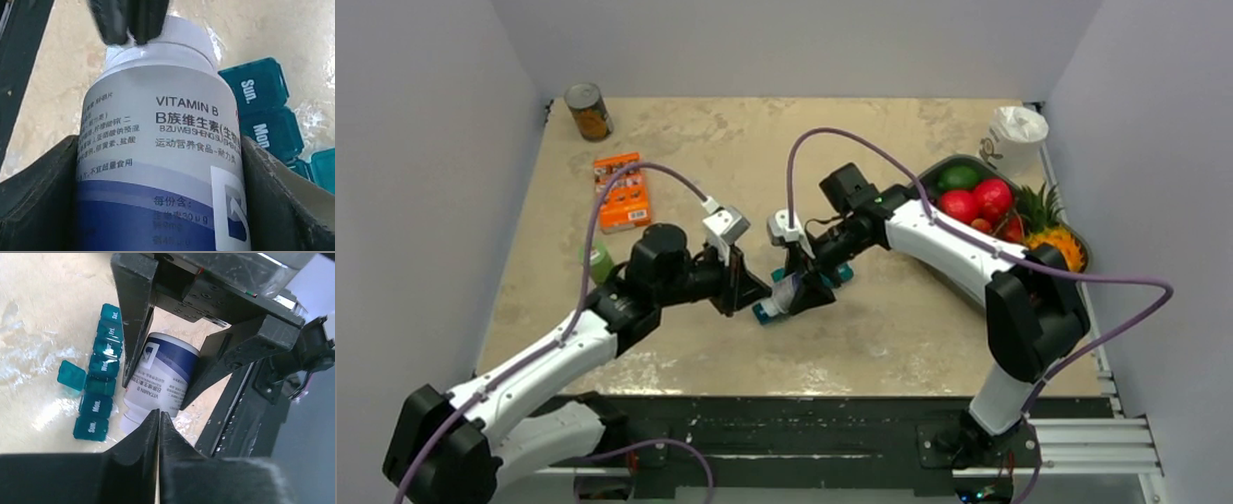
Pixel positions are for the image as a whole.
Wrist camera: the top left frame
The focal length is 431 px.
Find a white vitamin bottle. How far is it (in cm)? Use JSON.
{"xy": [162, 197], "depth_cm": 10.0}
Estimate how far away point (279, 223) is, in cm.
9.5
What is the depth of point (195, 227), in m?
0.10
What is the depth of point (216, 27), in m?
0.28
